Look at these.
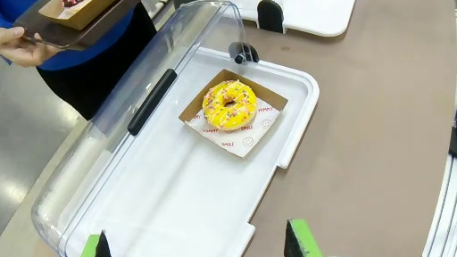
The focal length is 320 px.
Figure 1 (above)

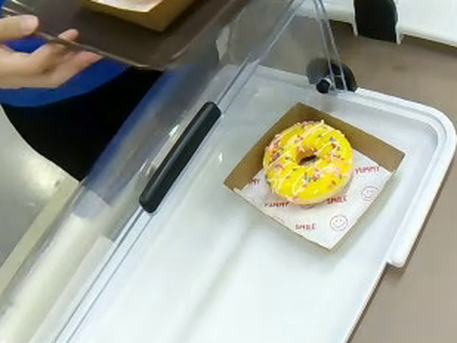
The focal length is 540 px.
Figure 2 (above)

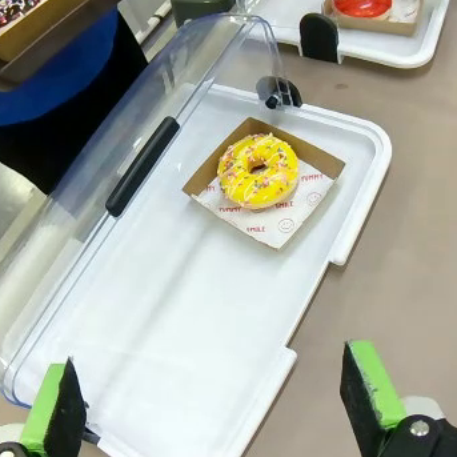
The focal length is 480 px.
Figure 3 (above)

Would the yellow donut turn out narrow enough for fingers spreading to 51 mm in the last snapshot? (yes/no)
No.

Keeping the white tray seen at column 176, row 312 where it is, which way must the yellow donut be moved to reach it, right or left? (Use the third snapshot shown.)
Left.

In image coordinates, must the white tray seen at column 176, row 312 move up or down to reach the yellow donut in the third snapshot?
Up.

